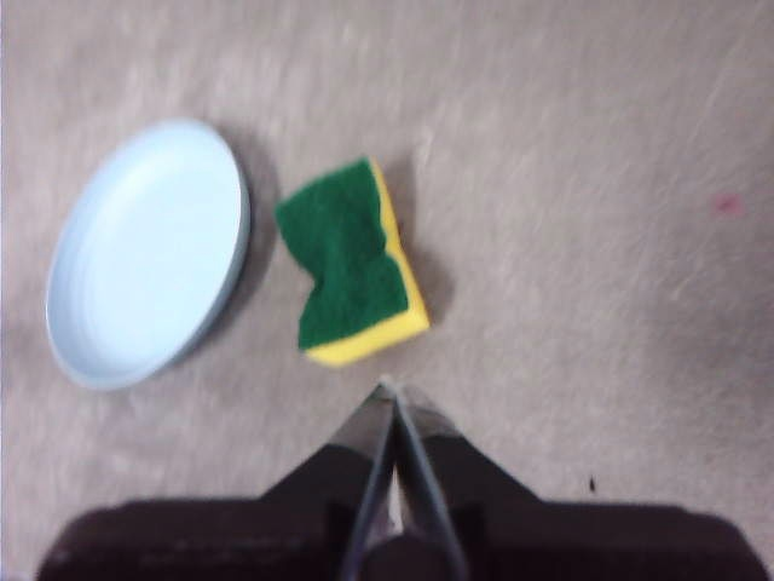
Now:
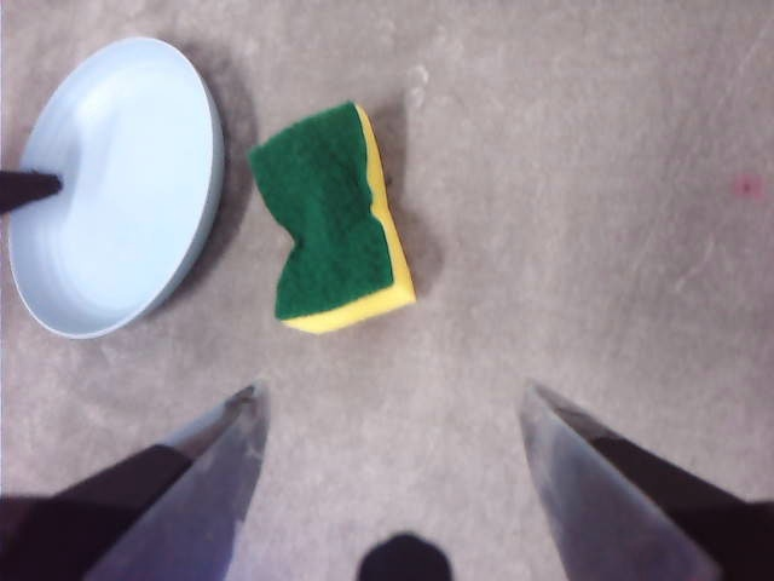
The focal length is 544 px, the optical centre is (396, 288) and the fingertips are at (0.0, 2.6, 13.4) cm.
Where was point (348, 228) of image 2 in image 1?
[364, 263]
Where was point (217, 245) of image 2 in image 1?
[242, 295]
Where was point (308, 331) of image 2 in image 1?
[329, 364]
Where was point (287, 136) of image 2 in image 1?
[308, 189]
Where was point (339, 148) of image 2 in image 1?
[355, 196]
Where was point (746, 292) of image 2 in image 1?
[739, 295]
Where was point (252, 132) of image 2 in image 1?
[276, 196]
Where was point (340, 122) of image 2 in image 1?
[355, 174]
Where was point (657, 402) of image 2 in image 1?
[667, 403]
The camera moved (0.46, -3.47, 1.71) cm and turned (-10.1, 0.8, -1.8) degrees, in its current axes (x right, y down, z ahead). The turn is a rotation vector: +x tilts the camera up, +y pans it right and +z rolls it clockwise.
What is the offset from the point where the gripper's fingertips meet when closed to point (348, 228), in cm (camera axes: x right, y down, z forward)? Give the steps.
Same point in image 1: (364, 263)
Lens distortion: small
Corrected for the turn = (364, 263) rotated by (10.1, -0.8, 1.8) degrees = (358, 164)
Shift in y = 164 − 228 = -64 px
Pixels from centre = 164 − 288 = -124 px
Depth = (focal length × move down − pixels from centre × move ahead) ÷ shift = (544 × (-3.47) − (-124) × 1.71) ÷ (-64) = (-1887.68 − (-212.04)) ÷ (-64) = -1675.64 ÷ (-64) = 26.2 cm
Right of the camera = (x − centre x) × depth ÷ focal length = (348 − 396) × 26.2 ÷ 544 = -2.3 cm
Down from the camera = (y − centre y) × depth ÷ focal length = (228 − 288) × 26.2 ÷ 544 = -2.9 cm
From the fingertips = (right, down, depth) − fingertips = (-2.3, -2.9, 26.2) − (0.0, 2.6, 13.4) = (-2.3, -5.5, 12.8) cm
Would closing now pinch that exact spot? no
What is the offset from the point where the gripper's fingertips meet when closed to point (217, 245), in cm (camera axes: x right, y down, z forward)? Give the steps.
Same point in image 1: (242, 295)
Lens distortion: small
Corrected for the turn = (242, 295) rotated by (10.1, -0.8, 1.8) degrees = (233, 193)
Shift in y = 193 − 245 = -52 px
Pixels from centre = 193 − 288 = -95 px
Depth = (focal length × move down − pixels from centre × move ahead) ÷ shift = (544 × (-3.47) − (-95) × 1.71) ÷ (-52) = (-1887.68 − (-162.45)) ÷ (-52) = -1725.23 ÷ (-52) = 33.2 cm
Right of the camera = (x − centre x) × depth ÷ focal length = (217 − 396) × 33.2 ÷ 544 = -10.9 cm
Down from the camera = (y − centre y) × depth ÷ focal length = (245 − 288) × 33.2 ÷ 544 = -2.6 cm
From the fingertips = (right, down, depth) − fingertips = (-10.9, -2.6, 33.2) − (0.0, 2.6, 13.4) = (-10.9, -5.2, 19.8) cm
Would closing now pinch that exact spot? no
